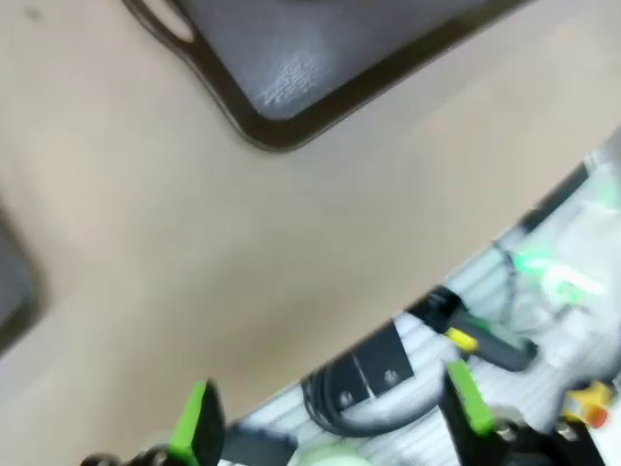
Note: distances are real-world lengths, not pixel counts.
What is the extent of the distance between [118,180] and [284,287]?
0.476 ft

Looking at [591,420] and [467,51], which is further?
[591,420]

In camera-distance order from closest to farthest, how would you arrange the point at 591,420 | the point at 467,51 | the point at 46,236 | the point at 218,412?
the point at 218,412 < the point at 46,236 < the point at 467,51 < the point at 591,420

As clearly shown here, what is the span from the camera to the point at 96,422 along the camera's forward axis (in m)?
0.280

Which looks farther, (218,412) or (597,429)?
(597,429)

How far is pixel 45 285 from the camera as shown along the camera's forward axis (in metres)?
0.250

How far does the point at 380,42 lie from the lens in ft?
0.953

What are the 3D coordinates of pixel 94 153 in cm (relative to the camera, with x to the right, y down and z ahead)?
(-14.5, -5.4, 24.7)

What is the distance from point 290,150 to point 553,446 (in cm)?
24.5

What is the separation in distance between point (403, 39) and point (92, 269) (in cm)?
29.2

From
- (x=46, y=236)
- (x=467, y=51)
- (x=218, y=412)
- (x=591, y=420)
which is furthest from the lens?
(x=591, y=420)

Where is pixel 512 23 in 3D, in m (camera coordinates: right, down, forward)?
(0.200, -0.204, 0.332)

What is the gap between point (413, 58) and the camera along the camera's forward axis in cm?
29.7

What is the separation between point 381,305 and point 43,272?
0.880 feet

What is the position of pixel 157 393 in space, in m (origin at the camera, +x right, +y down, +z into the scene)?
(-0.120, 0.127, 0.292)

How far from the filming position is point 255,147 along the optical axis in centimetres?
28.0

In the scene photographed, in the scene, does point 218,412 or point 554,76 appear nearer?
point 218,412

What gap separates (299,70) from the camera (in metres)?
0.276

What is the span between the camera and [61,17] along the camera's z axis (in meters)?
0.219

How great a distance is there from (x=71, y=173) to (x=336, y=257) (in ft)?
0.673

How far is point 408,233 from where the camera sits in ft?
1.100

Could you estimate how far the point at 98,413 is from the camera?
0.915 ft

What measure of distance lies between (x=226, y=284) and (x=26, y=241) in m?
0.151
